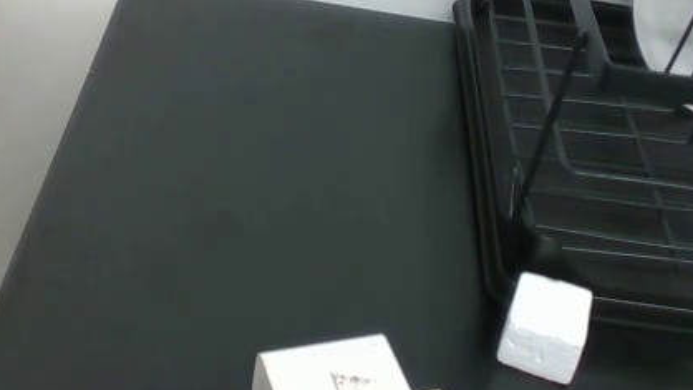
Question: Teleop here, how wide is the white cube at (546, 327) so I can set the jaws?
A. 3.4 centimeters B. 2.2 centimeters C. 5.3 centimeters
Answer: A. 3.4 centimeters

